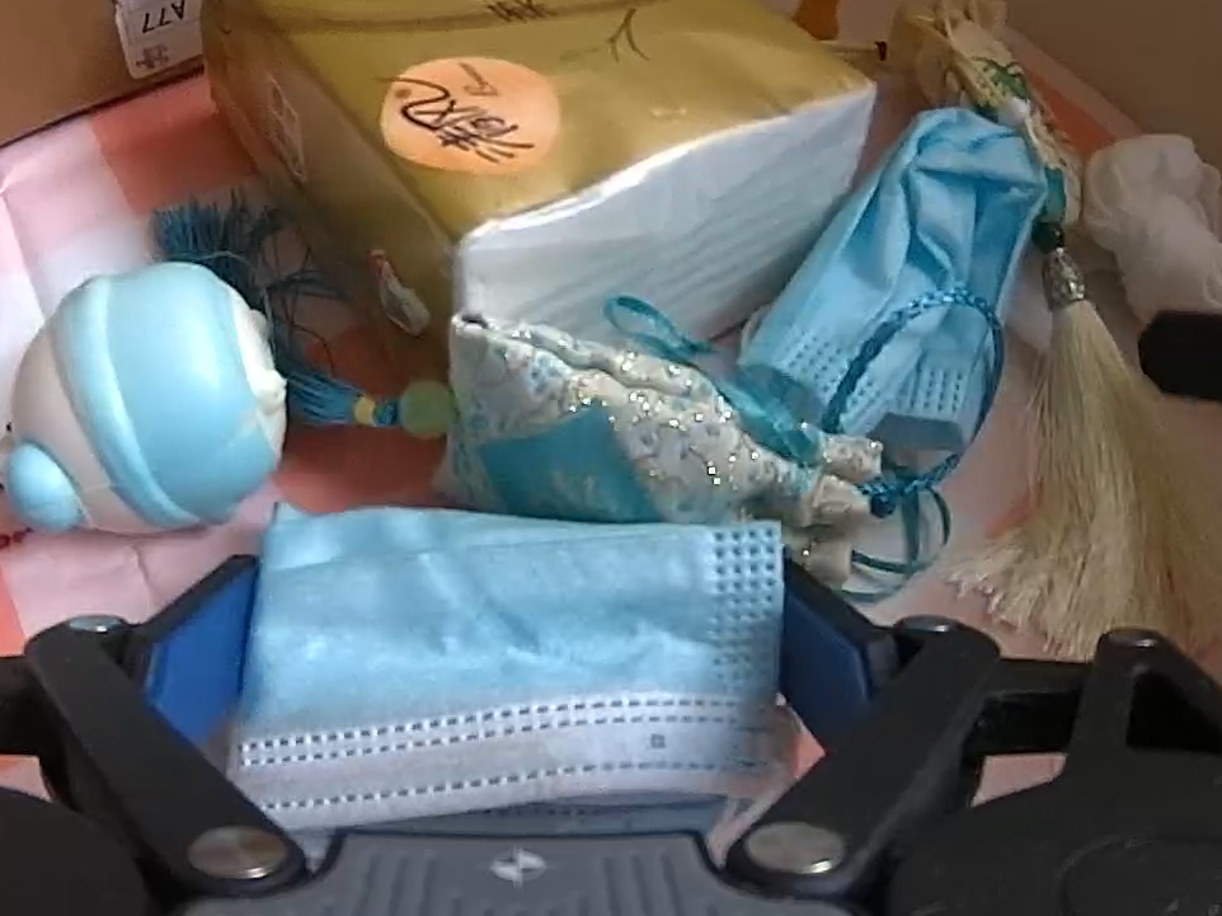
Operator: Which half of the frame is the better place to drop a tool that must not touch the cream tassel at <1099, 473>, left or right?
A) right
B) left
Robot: B
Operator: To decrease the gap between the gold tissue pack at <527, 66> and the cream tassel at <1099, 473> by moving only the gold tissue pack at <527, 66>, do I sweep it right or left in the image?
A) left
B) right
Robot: B
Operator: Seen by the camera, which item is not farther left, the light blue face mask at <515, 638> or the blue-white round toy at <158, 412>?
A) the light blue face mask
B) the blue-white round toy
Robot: A
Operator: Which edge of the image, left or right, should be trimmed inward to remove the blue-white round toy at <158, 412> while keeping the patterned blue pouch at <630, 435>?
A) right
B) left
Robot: B
